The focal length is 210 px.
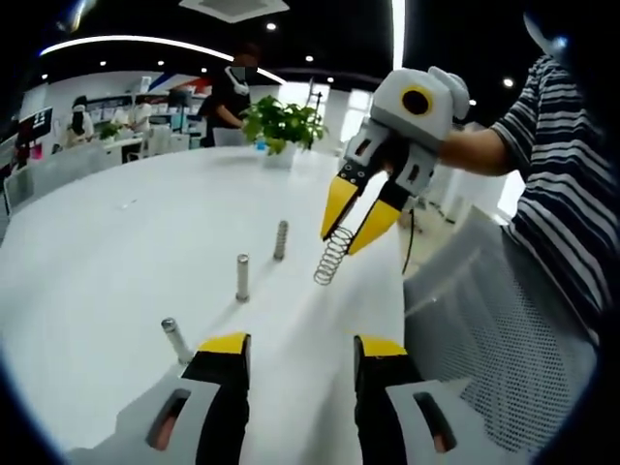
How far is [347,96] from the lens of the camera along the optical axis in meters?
3.87

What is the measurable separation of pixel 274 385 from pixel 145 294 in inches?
6.91

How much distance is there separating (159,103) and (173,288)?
16.419ft

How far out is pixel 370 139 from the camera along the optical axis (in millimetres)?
167

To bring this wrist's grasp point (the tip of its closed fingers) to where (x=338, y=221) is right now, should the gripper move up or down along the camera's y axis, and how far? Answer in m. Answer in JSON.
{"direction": "up", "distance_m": 0.072}

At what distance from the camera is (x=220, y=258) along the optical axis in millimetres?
268

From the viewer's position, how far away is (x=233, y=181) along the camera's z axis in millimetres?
581

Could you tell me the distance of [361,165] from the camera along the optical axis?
0.16 metres

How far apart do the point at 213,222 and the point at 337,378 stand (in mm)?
320

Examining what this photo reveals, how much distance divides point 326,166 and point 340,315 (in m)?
1.08

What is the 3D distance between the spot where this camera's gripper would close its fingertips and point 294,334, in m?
0.09

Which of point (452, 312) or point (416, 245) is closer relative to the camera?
point (452, 312)

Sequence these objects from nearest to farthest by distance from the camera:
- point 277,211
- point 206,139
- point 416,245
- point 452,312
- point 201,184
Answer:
point 452,312 < point 277,211 < point 201,184 < point 206,139 < point 416,245

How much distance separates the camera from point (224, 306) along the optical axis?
0.20 metres

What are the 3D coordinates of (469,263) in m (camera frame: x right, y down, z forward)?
(0.215, 0.032, 0.211)

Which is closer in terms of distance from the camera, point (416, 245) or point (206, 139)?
point (206, 139)

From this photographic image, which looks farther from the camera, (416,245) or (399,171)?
(416,245)

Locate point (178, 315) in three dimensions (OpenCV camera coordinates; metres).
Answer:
(-0.134, 0.079, 0.173)

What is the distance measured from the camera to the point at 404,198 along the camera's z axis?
147 millimetres

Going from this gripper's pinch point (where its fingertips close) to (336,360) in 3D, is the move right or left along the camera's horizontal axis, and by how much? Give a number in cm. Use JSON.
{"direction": "right", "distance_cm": 2.4}

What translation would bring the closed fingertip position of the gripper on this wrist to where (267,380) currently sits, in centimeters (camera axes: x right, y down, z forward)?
(-3.8, 6.1, 2.7)

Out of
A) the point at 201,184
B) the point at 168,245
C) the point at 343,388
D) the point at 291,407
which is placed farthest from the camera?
the point at 201,184

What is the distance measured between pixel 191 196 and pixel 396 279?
0.48 metres

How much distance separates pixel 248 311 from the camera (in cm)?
20.4

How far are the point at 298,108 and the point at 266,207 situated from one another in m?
0.59

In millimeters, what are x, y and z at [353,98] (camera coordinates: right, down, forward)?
(1039, -3256, 3864)

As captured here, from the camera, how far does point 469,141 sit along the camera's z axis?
0.713 ft
